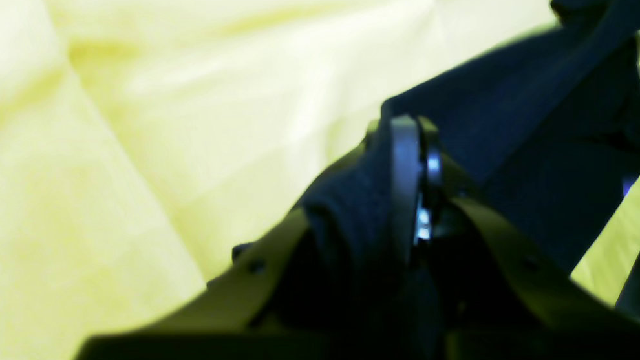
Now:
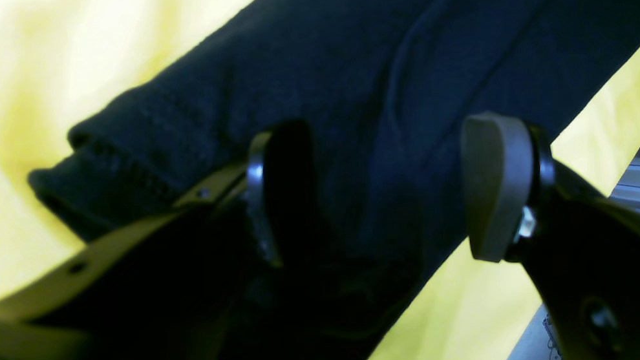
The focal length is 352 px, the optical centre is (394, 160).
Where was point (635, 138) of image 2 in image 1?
[612, 293]
